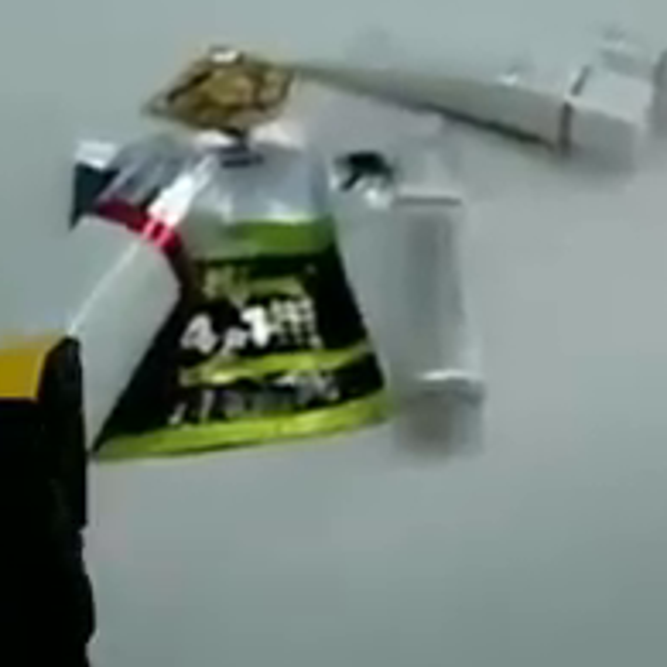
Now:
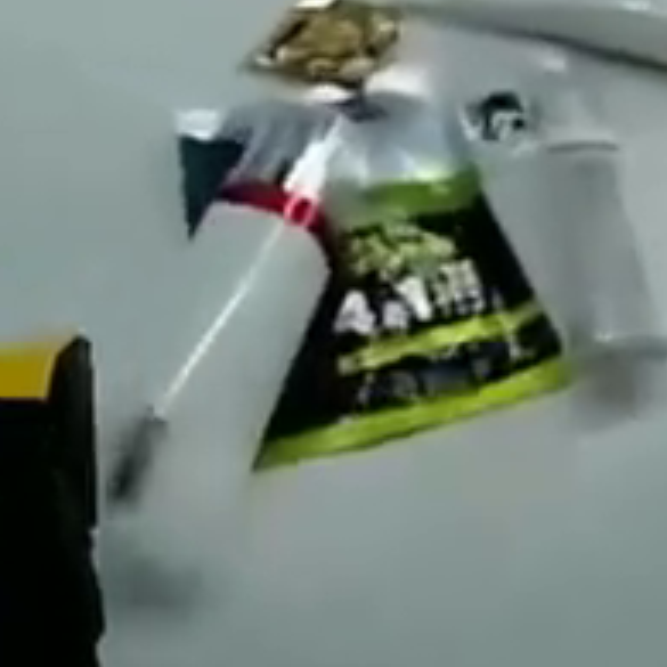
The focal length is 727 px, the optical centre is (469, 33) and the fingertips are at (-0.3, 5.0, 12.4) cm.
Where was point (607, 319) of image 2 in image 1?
[428, 362]
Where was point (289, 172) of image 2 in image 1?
[154, 200]
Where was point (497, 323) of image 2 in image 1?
[328, 357]
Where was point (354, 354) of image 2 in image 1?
[193, 369]
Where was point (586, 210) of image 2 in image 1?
[423, 260]
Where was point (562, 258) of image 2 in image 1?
[395, 303]
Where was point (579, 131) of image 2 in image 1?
[429, 188]
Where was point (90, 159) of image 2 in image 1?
[4, 180]
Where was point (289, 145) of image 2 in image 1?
[160, 177]
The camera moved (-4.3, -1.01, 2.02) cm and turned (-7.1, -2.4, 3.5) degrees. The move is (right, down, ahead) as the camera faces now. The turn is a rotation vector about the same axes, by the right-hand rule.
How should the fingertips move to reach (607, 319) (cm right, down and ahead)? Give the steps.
In image 1: (428, 362)
Lens distortion: too large to triangulate
Estimated depth ≈ 20.9 cm
Right of the camera ≈ 4.2 cm
Down from the camera ≈ 8.8 cm
From the fingertips = (right, down, depth) - fingertips = (4.2, 8.8, 20.9) - (-0.3, 5.0, 12.4) = (4.5, 3.8, 8.5) cm
Between the fingers? no
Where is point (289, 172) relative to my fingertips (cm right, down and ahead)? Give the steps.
In image 1: (154, 200)
Lens distortion: too large to triangulate
Estimated depth ≈ 24.0 cm
Right of the camera ≈ -6.2 cm
Down from the camera ≈ 4.8 cm
From the fingertips = (right, down, depth) - fingertips = (-6.2, 4.8, 24.0) - (-0.3, 5.0, 12.4) = (-5.9, -0.2, 11.6) cm
Between the fingers? no
